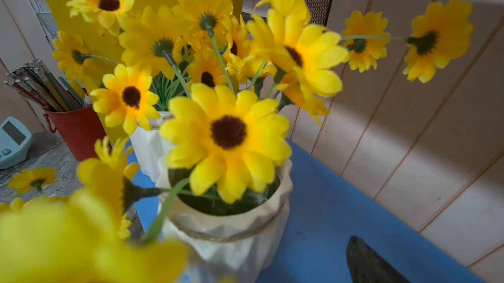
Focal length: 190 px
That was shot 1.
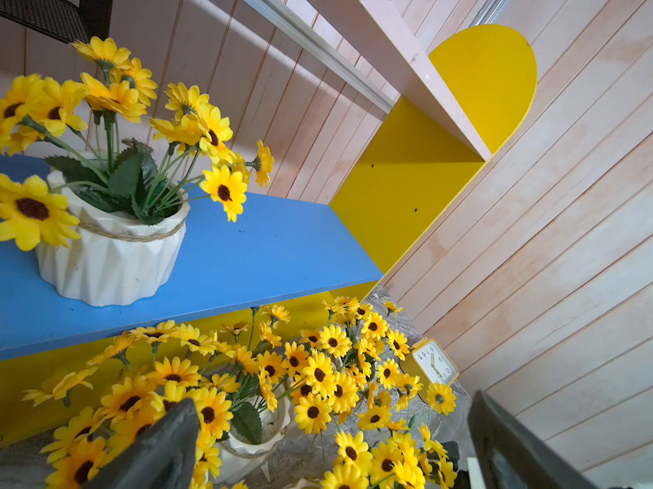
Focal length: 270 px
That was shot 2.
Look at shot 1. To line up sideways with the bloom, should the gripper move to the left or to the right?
Right
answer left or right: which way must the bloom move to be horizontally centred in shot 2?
Right
